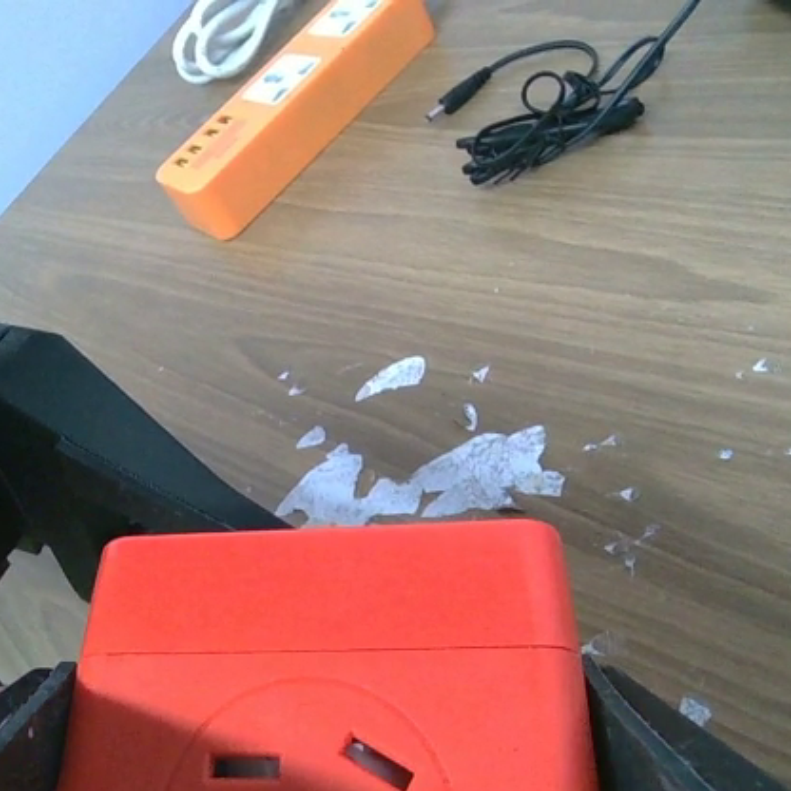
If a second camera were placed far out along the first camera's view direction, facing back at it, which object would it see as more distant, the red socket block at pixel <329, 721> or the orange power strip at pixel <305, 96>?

the red socket block

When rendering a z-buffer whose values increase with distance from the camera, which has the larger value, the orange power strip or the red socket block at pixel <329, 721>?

the orange power strip

